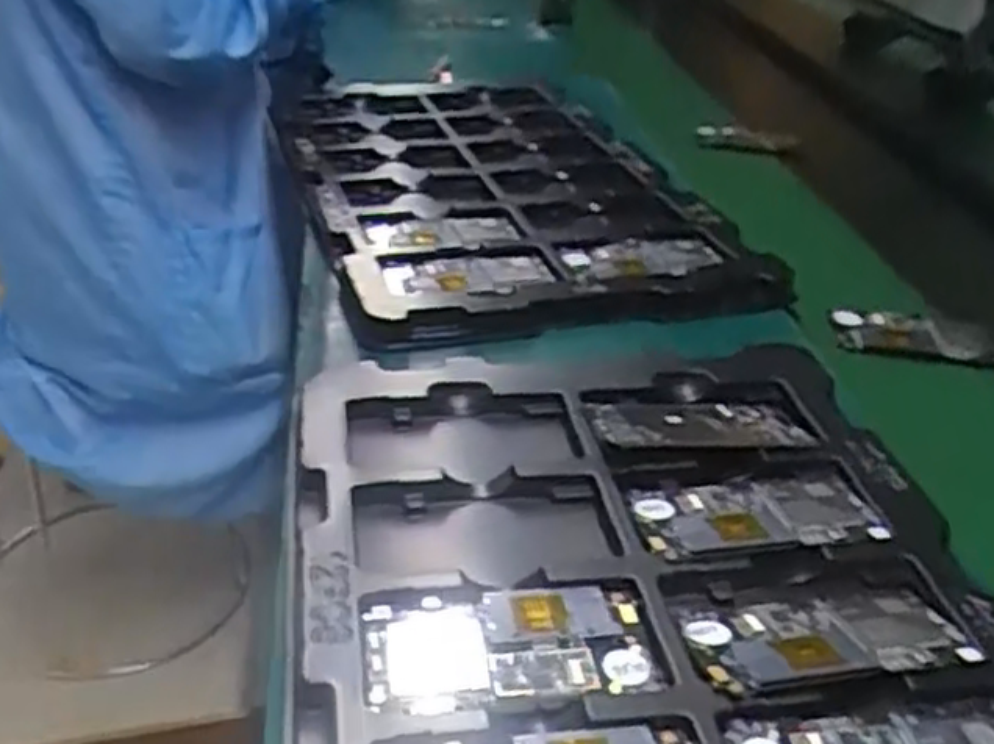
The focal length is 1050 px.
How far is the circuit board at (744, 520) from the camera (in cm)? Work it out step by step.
Opposite edges: (637, 528), (871, 506)
Real size ~ 12.3 cm
Apparent size = sqrt((871 - 637)**2 + (528 - 506)**2) = 235 px
Distance from the camera = focal length * real size / apparent size = 1050 * 12.3 / 235 = 55.0 cm
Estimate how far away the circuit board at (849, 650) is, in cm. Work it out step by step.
Opposite edges: (688, 650), (971, 640)
Real size ~ 12.8 cm
Apparent size = sqrt((971 - 688)**2 + (650 - 640)**2) = 283 px
Distance from the camera = focal length * real size / apparent size = 1050 * 12.8 / 283 = 47.5 cm
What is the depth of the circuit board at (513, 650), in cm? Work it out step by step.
Opposite edges: (361, 658), (647, 633)
Real size ~ 12.8 cm
Apparent size = sqrt((647 - 361)**2 + (658 - 633)**2) = 287 px
Distance from the camera = focal length * real size / apparent size = 1050 * 12.8 / 287 = 46.8 cm
